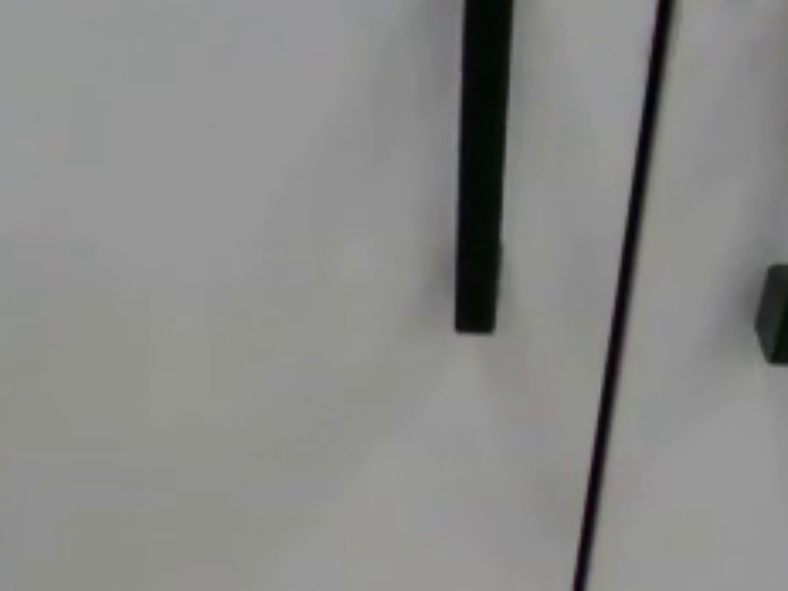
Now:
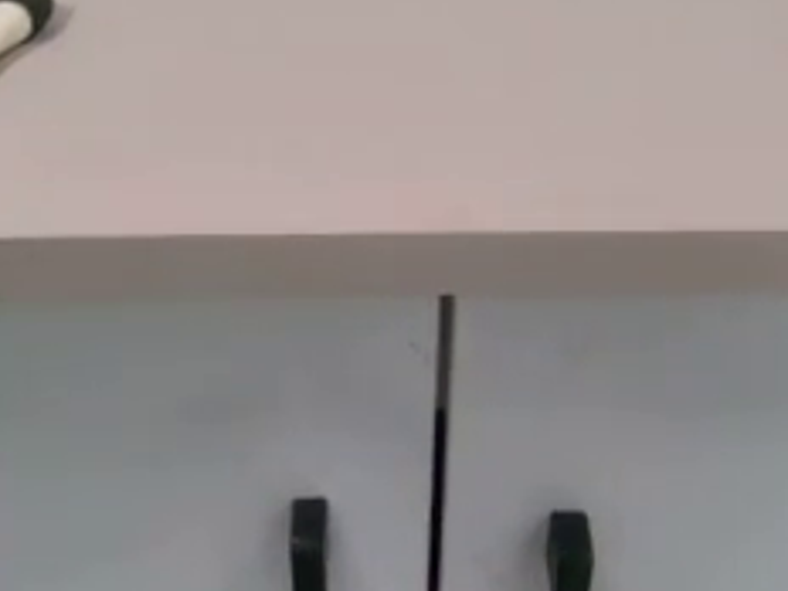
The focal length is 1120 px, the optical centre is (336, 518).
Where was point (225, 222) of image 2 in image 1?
out of view
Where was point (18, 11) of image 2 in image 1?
out of view
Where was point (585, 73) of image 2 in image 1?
out of view
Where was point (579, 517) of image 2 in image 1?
out of view
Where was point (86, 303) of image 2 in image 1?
out of view
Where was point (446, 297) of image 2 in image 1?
out of view
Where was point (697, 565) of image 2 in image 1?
out of view
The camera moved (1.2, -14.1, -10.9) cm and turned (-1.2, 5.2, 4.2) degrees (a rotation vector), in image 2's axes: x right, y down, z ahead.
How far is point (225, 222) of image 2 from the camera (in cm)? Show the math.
Match in image 1: out of view, so can't triangulate
Estimated depth ≈ 29.9 cm
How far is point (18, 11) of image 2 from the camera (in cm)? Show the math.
Match in image 1: out of view, so can't triangulate
Estimated depth ≈ 40.6 cm
